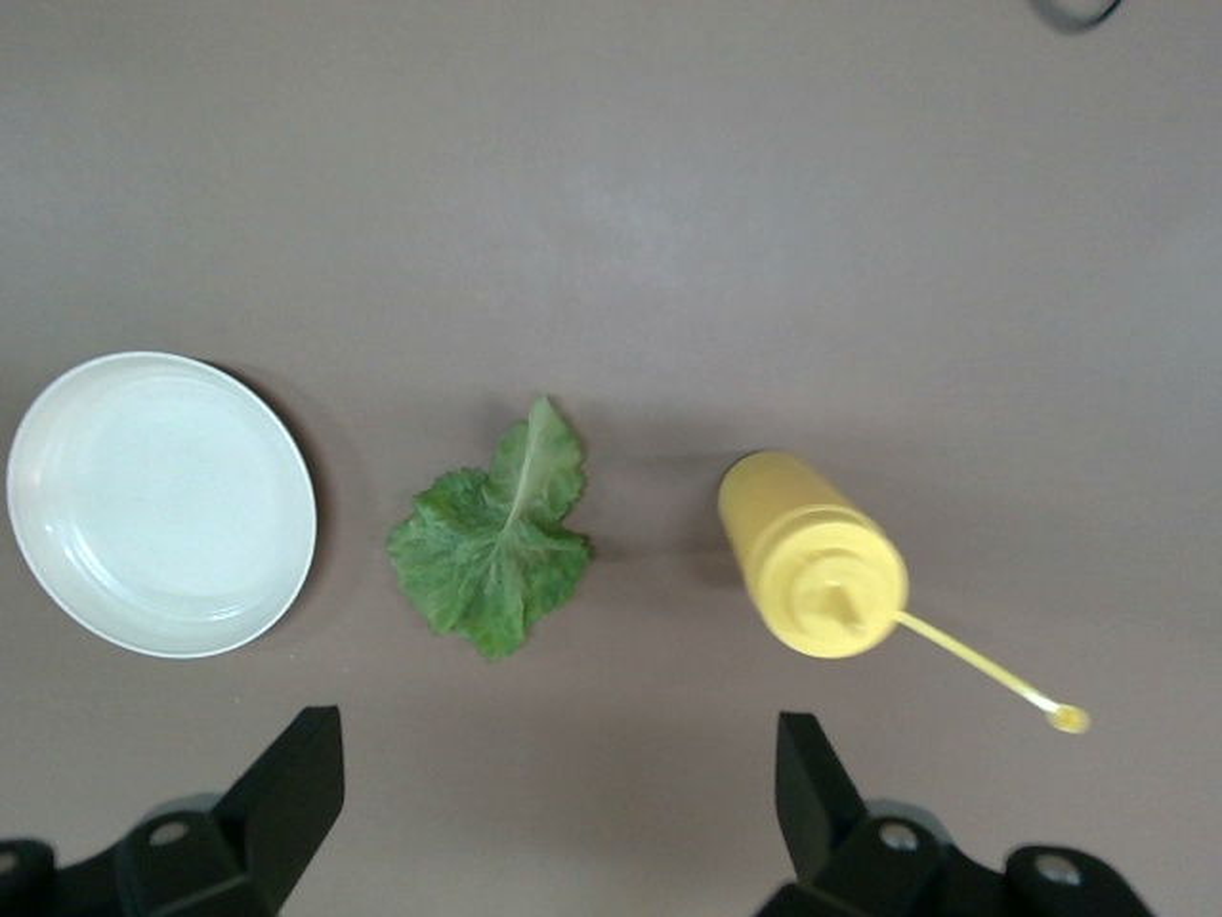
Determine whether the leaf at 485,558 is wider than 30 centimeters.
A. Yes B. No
B
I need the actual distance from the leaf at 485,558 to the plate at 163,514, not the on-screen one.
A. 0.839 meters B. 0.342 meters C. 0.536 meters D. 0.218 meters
D
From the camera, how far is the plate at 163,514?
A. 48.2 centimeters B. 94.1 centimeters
A
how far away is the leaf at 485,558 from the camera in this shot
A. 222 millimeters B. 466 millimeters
B
